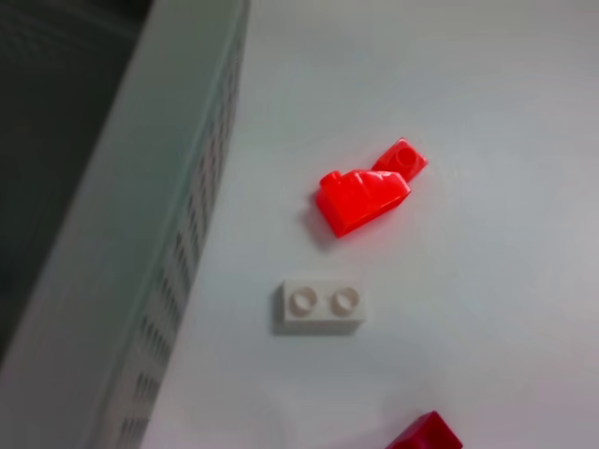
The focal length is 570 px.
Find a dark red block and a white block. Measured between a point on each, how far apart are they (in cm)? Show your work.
Dark red block: pixel (426, 433), depth ≈ 19.8 cm
White block: pixel (320, 305), depth ≈ 21.2 cm
Difference across the image ≈ 5.5 cm
Depth difference = 21.2 - 19.8 = 1.4 cm
Total distance = sqrt(difference across the image^2 + depth difference^2) = sqrt(5.5^2 + 1.4^2) = 5.7 cm
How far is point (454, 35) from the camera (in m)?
0.27
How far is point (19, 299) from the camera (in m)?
0.20
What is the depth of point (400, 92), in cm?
25.6
